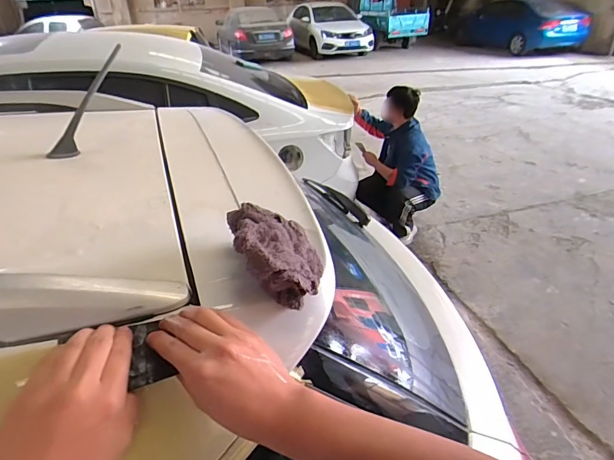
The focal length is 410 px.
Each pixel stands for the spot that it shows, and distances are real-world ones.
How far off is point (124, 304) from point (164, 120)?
2.538ft

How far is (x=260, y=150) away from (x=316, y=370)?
50.7cm

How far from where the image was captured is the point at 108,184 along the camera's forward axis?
2.174ft

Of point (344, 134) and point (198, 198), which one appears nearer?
point (198, 198)

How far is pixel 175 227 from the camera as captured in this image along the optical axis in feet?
1.906

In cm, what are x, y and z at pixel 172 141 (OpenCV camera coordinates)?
(-29.8, -19.7, 90.6)

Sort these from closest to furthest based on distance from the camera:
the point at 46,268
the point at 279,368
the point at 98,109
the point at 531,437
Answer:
the point at 279,368
the point at 46,268
the point at 98,109
the point at 531,437

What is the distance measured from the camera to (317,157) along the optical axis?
2.679 meters

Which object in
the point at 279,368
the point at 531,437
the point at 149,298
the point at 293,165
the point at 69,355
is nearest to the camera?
the point at 69,355

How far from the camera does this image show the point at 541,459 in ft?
5.838

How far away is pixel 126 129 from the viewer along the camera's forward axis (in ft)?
3.186

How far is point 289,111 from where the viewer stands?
250.4cm

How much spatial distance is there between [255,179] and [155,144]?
0.288 metres

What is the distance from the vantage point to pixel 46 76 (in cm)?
224.8

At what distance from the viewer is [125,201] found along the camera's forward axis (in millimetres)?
618

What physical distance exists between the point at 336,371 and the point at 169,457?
0.682 feet

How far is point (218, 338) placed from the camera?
37.4 centimetres

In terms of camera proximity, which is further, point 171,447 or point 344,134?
point 344,134

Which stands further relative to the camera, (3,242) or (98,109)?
(98,109)

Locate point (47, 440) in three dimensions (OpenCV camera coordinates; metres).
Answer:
(-0.195, 0.158, 0.308)

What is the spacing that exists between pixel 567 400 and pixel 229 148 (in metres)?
2.221

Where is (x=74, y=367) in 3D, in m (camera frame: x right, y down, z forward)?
(-0.193, 0.114, 0.340)

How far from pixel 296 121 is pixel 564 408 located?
2154mm
